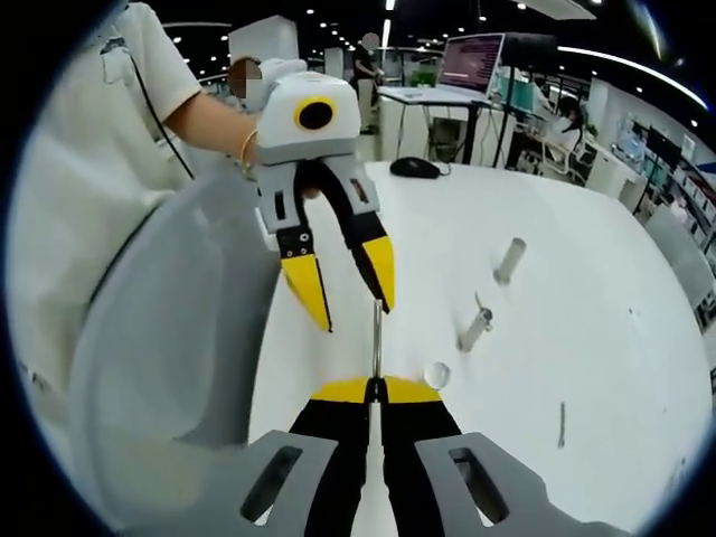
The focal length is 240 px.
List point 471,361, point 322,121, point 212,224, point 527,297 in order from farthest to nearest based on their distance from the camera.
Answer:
point 527,297, point 212,224, point 471,361, point 322,121

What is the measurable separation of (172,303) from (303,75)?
24.4cm

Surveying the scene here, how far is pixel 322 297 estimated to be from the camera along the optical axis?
0.14 m

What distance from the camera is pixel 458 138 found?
6.843ft

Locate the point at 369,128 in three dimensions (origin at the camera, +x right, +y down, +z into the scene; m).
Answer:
(0.012, -2.279, 3.221)

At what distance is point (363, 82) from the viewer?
2.67m

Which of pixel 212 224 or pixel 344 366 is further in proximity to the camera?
pixel 212 224

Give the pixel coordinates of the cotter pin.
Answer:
[377, 337]

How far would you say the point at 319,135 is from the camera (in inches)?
5.70

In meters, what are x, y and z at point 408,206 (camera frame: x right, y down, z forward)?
(0.070, -0.119, 0.404)

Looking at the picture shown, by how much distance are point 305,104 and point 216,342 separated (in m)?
0.26

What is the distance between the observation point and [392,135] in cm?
184.5

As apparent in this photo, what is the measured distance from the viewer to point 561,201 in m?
0.45

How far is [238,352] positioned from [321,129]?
0.845 feet

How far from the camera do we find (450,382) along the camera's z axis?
0.20 metres

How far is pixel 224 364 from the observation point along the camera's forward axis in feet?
0.75

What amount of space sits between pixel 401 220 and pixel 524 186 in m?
0.39

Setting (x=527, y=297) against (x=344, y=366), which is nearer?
(x=344, y=366)
